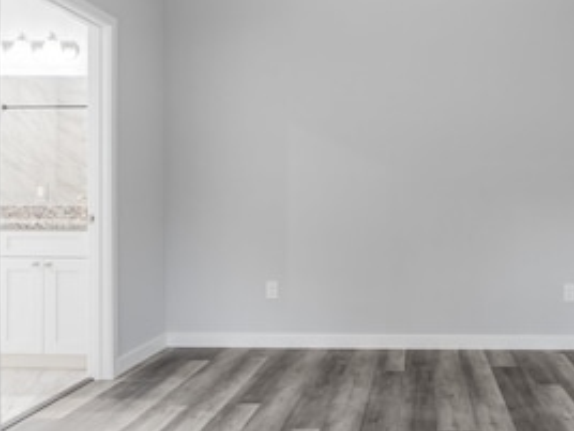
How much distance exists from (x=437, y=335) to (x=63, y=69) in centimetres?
322

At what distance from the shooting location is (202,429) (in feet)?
9.05

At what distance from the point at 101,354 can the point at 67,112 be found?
1.81 metres

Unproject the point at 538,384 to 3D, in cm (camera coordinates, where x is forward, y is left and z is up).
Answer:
(302, -138, -93)

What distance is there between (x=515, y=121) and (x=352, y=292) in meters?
1.61

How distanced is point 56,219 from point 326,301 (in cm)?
186

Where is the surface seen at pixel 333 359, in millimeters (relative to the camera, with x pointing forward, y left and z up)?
(3768, -325, -906)

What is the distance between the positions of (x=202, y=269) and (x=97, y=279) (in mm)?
763

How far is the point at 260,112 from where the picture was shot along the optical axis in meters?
4.09

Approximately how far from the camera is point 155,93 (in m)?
4.11

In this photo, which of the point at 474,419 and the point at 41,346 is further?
the point at 41,346

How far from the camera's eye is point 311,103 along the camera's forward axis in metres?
4.01

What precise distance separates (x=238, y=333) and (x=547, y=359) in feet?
6.75

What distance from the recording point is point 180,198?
4233 mm

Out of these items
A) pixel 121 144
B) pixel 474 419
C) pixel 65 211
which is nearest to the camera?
pixel 474 419

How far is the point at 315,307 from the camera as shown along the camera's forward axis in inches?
159

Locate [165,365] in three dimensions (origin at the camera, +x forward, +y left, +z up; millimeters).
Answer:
(3845, 676, -902)

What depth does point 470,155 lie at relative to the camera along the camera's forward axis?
3.79 meters

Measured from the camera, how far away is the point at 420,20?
12.5 feet

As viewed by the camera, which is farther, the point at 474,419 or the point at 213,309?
the point at 213,309

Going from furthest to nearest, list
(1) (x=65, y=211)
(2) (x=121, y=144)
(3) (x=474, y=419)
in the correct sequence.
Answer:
(1) (x=65, y=211) > (2) (x=121, y=144) > (3) (x=474, y=419)

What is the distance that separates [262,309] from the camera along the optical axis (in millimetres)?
4138
